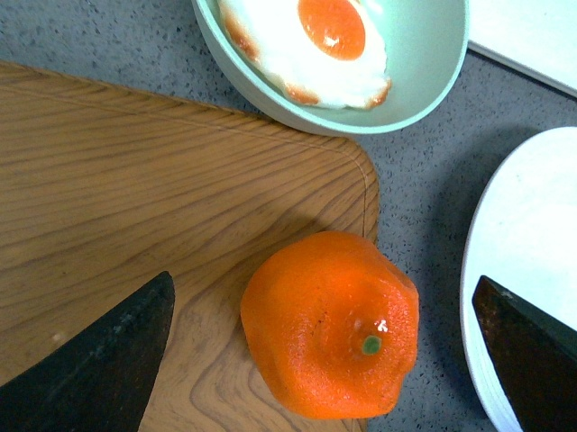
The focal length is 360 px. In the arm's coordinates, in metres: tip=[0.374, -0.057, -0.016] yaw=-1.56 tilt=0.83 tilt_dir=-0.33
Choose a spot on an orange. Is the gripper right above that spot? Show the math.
Orange: at (329, 310)
Going straight down, the gripper lands at: (287, 299)
Gap right in the picture ≈ 0.013 m
Gap up in the picture ≈ -0.003 m
Picture right, in the arm's axes = (cos(yaw), sin(yaw)) = (cos(-1.56), sin(-1.56)) = (0.011, -1.000)
Picture up, in the arm's axes = (-sin(yaw), cos(yaw)) = (1.000, 0.011)
Move = gap right × picture right + gap up × picture up = 0.013 × (0.011, -1.000) + (-0.003) × (1.000, 0.011) = (-0.003, -0.013) m
New position = tip + move = (0.374, -0.057) + (-0.003, -0.013) = (0.371, -0.070) m
Length of the move = √((-0.003)² + (-0.013)²) = 0.013 m
Lined up (within 0.02 m)? 0.013 < 0.02, so yes
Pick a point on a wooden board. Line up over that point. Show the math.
Wooden board: at (129, 184)
Going straight down, the gripper lands at: (287, 299)
Gap right in the picture ≈ -0.057 m
Gap up in the picture ≈ 0.047 m
Picture right, in the arm's axes = (cos(yaw), sin(yaw)) = (cos(-1.56), sin(-1.56)) = (0.011, -1.000)
Picture up, in the arm's axes = (-sin(yaw), cos(yaw)) = (1.000, 0.011)
Move = gap right × picture right + gap up × picture up = -0.057 × (0.011, -1.000) + 0.047 × (1.000, 0.011) = (0.046, 0.058) m
New position = tip + move = (0.374, -0.057) + (0.046, 0.058) = (0.420, 0.001) m
Length of the move = √(0.046² + 0.058²) = 0.074 m
Lined up before moving (within 0.02 m)? 0.074 ≥ 0.02, so no
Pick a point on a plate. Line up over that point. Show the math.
Plate: at (521, 240)
Going straight down, the gripper lands at: (287, 299)
Gap right in the picture ≈ 0.181 m
Gap up in the picture ≈ 0.043 m
Picture right, in the arm's axes = (cos(yaw), sin(yaw)) = (cos(-1.56), sin(-1.56)) = (0.011, -1.000)
Picture up, in the arm's axes = (-sin(yaw), cos(yaw)) = (1.000, 0.011)
Move = gap right × picture right + gap up × picture up = 0.181 × (0.011, -1.000) + 0.043 × (1.000, 0.011) = (0.045, -0.181) m
New position = tip + move = (0.374, -0.057) + (0.045, -0.181) = (0.419, -0.238) m
Length of the move = √(0.045² + (-0.181)²) = 0.187 m
Lined up before moving (within 0.02 m)? 0.187 ≥ 0.02, so no
